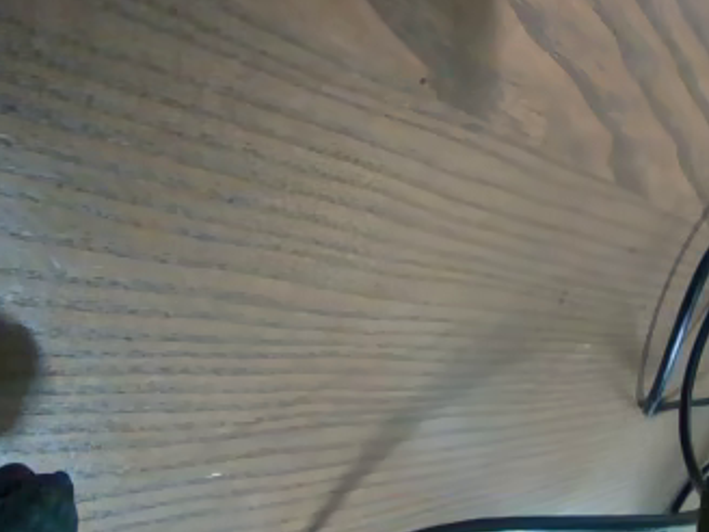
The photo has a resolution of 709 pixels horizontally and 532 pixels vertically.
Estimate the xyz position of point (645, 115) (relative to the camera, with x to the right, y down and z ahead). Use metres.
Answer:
(0.083, -0.043, 0.194)

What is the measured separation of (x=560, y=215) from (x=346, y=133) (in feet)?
0.281

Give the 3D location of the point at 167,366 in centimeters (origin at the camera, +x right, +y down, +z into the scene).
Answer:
(-3.1, 1.7, 12.0)

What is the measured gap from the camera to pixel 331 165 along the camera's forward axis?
0.407ft

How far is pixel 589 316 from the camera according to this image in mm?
229

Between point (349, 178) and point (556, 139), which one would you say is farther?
point (556, 139)

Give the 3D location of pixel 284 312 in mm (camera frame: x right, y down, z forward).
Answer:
(-13, 9, 132)

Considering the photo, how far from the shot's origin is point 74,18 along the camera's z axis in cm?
8.6

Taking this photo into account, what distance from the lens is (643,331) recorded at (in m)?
0.271

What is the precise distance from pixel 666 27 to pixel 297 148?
12.0 centimetres

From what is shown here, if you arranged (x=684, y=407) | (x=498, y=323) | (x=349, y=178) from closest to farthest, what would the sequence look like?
1. (x=349, y=178)
2. (x=498, y=323)
3. (x=684, y=407)

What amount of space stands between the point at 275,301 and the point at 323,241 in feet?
0.046

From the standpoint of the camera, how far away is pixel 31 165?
0.297 feet

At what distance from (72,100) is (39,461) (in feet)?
0.187

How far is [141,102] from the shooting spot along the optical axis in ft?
0.316

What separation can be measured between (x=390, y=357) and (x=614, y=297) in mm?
109

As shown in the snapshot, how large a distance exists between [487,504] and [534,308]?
81mm

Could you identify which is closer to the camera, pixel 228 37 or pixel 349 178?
pixel 228 37

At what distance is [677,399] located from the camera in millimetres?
346

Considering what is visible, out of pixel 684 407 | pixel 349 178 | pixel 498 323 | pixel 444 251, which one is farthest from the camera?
pixel 684 407

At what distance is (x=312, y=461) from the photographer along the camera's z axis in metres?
0.160

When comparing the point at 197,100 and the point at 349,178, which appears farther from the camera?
the point at 349,178

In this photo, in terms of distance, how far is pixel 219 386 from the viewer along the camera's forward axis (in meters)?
0.130
